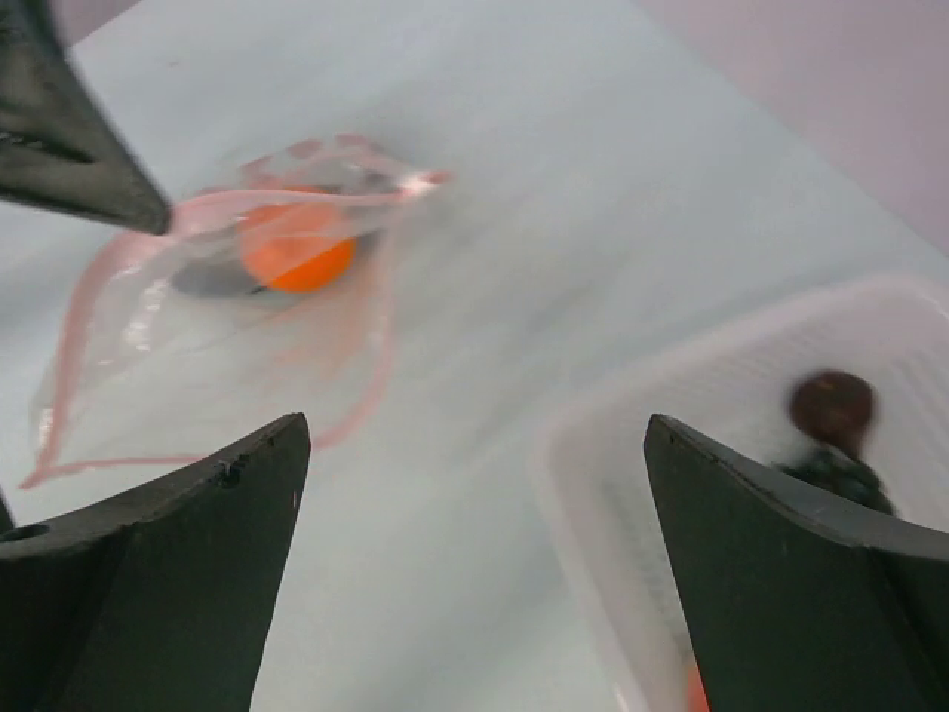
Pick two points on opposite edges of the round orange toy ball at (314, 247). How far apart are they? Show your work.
True size ≈ 8.6 cm
Opposite edges: (240, 247), (355, 247)
Apparent size = 355 − 240 = 115 px
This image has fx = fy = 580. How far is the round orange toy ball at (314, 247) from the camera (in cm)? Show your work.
Distance = focal length × true size / apparent size = 580 × 8.6 / 115 = 43.4 cm
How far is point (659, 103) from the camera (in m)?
0.51
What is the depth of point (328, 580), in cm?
42.0
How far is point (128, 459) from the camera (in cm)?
46.6
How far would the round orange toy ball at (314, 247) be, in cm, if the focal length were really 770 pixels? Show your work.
Distance = focal length × true size / apparent size = 770 × 8.6 / 115 = 57.6 cm
